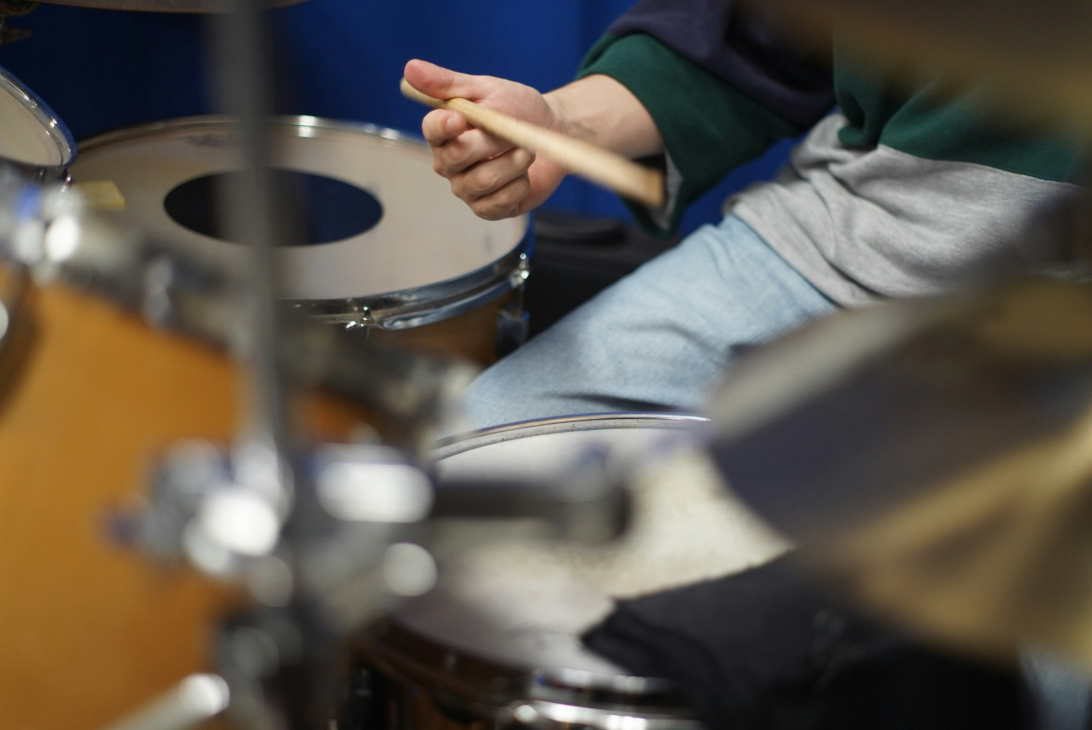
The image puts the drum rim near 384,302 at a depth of 1.15 m.
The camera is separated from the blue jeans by 1.20 m.
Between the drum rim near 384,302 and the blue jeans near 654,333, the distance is 0.22 m.
